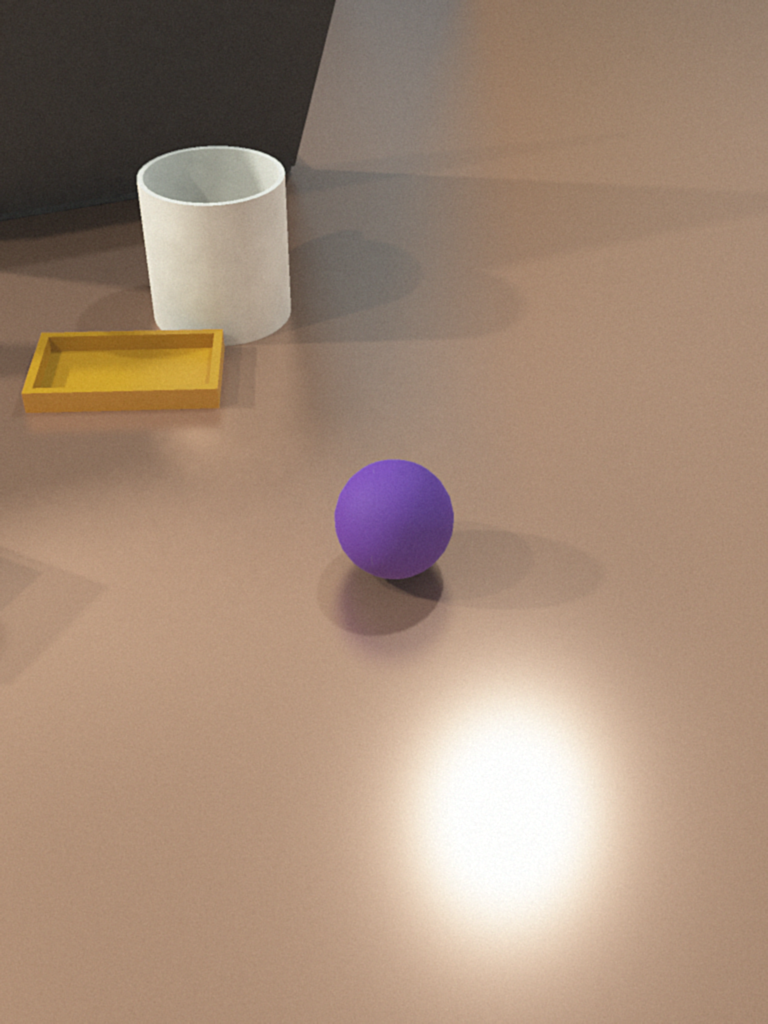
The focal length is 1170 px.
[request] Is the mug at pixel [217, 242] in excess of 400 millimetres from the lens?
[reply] Yes.
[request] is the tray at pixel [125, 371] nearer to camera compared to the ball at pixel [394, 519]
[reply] No.
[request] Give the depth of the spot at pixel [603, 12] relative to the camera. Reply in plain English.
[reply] About 1292 millimetres from the camera.
